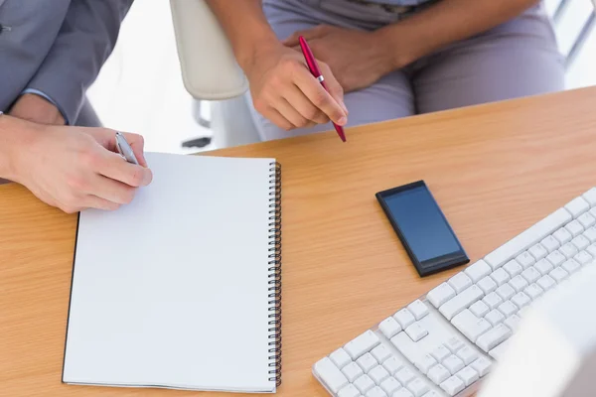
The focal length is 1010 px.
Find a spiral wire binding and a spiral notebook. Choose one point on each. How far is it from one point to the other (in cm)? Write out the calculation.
Spiral wire binding: at (275, 272), depth ≈ 106.9 cm
Spiral notebook: at (182, 281), depth ≈ 105.7 cm
Offset across the image ≈ 9.8 cm
Depth offset = 106.9 − 105.7 = 1.2 cm
Total distance = √(offset across the image² + depth offset²) = √(9.8² + 1.2²) = 9.9 cm
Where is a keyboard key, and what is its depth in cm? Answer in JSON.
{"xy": [527, 238], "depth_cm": 106.0}
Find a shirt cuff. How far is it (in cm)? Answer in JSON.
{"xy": [49, 100], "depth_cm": 122.1}
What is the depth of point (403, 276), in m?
1.081
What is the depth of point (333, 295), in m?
1.068
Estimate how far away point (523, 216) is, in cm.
112.3
